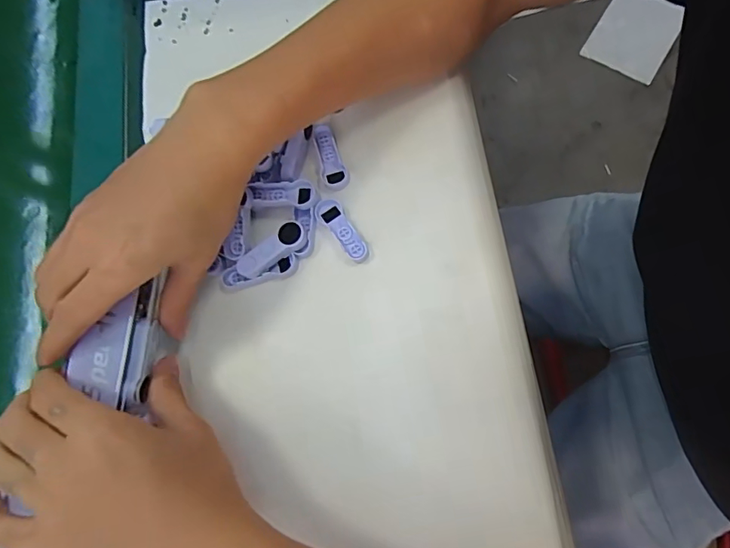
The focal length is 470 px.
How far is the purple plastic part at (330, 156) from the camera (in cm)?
34.1
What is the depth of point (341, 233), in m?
0.322
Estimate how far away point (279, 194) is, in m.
0.320
